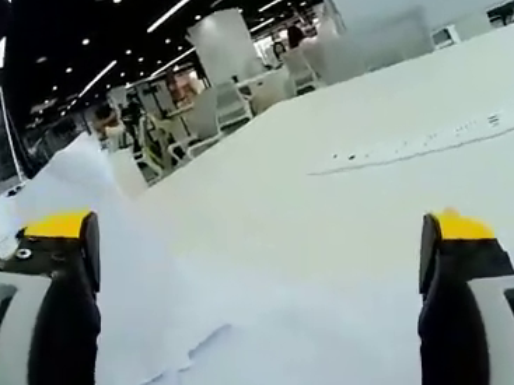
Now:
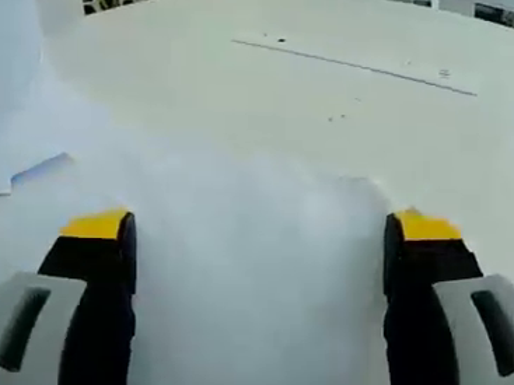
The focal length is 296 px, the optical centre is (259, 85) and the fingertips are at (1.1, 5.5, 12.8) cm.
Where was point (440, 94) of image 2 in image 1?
[498, 143]
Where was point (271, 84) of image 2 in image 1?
[364, 205]
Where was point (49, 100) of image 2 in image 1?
[185, 276]
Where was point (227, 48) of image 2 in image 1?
[307, 183]
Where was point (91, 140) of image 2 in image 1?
[245, 307]
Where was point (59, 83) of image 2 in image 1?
[178, 262]
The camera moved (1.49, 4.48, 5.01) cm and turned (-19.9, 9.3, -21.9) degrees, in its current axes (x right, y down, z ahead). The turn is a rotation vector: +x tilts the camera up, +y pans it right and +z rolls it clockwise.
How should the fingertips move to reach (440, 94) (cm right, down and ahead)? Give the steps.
Same point in image 1: (498, 143)
Lens distortion: too large to triangulate
Depth ≈ 23.5 cm
Right of the camera ≈ 16.6 cm
Down from the camera ≈ 0.8 cm
Offset = (right, down, depth) − fingertips = (16.6, 0.8, 23.5) − (1.1, 5.5, 12.8) = (15.5, -4.7, 10.7) cm
Would closing now pinch that exact spot? no
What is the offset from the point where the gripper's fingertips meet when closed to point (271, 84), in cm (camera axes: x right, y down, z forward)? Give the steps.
Same point in image 1: (364, 205)
Lens distortion: too large to triangulate
Depth ≈ 25.6 cm
Right of the camera = (x − centre x) × depth ÷ focal length = (271 − 259) × 25.6 ÷ 296 = 1.0 cm
Down from the camera = (y − centre y) × depth ÷ focal length = (84 − 85) × 25.6 ÷ 296 = -0.1 cm
Offset = (right, down, depth) − fingertips = (1.0, -0.1, 25.6) − (1.1, 5.5, 12.8) = (-0.1, -5.6, 12.8) cm
Would closing now pinch that exact spot? no
